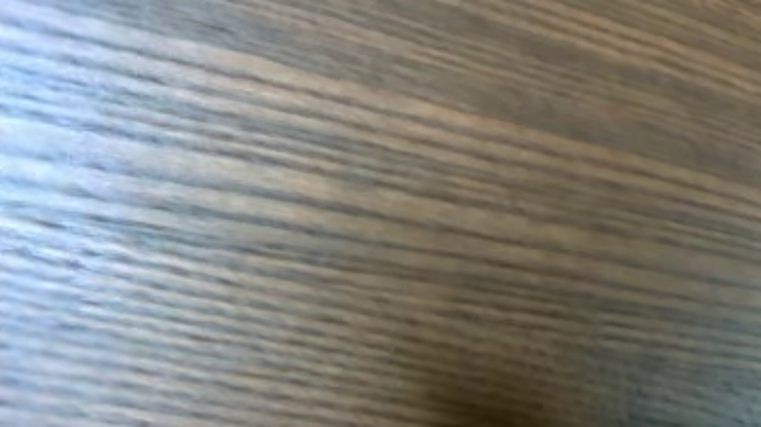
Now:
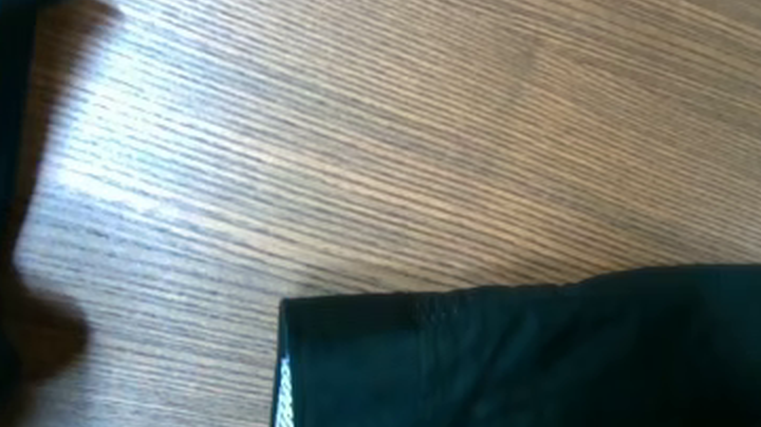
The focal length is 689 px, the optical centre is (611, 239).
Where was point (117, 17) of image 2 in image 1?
out of view
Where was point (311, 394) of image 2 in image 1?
out of view
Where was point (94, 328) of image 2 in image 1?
out of view
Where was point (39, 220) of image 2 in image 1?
out of view
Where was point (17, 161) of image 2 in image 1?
out of view
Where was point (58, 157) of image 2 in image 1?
out of view
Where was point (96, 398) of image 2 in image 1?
out of view
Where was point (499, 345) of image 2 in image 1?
out of view
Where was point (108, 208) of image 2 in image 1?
out of view
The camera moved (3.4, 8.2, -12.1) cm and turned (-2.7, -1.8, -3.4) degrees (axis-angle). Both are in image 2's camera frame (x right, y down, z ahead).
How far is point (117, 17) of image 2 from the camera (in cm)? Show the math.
Match in image 1: out of view, so can't triangulate
Depth ≈ 19.4 cm
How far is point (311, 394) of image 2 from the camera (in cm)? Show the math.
Match in image 1: out of view, so can't triangulate
Depth ≈ 20.8 cm
